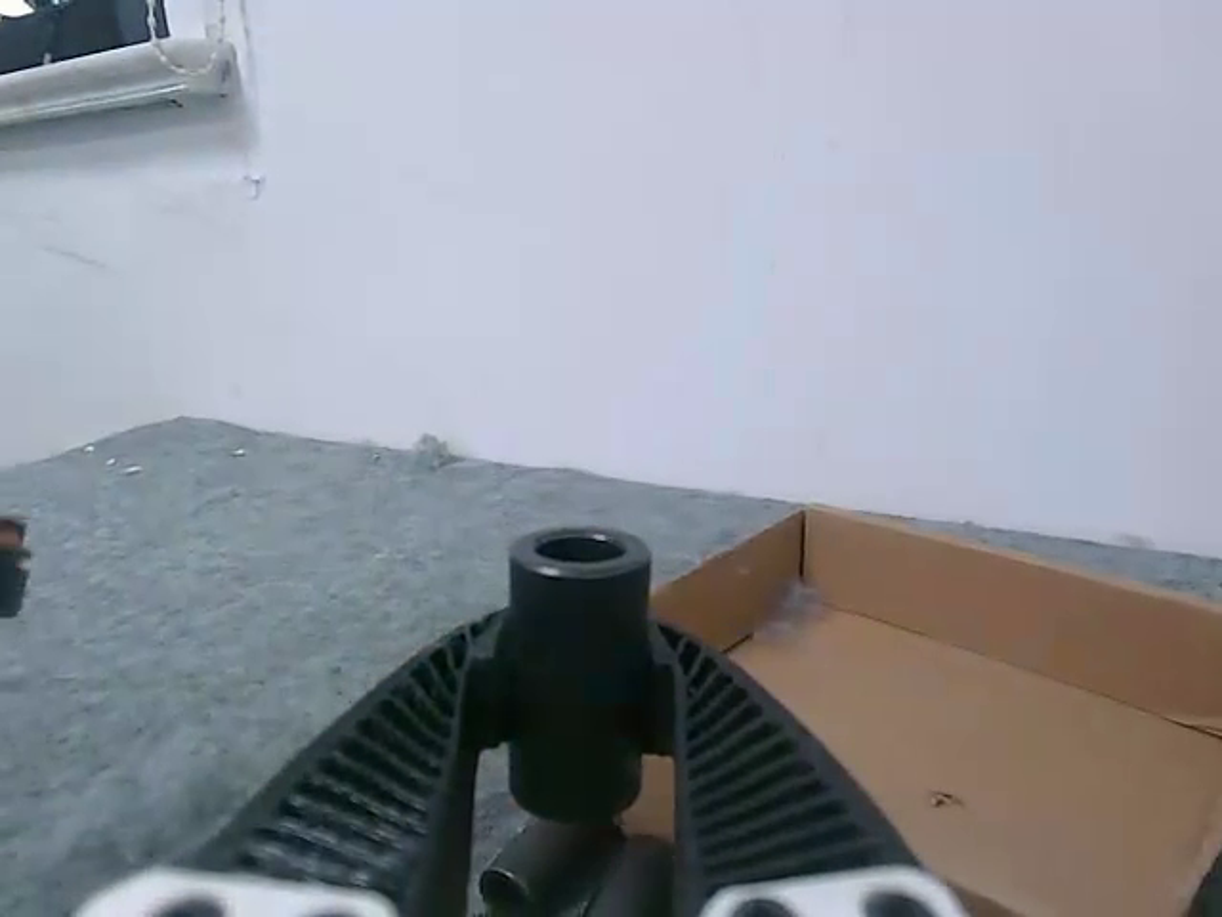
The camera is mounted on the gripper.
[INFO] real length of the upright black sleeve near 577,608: 0.040 m
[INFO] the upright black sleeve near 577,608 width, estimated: 0.021 m
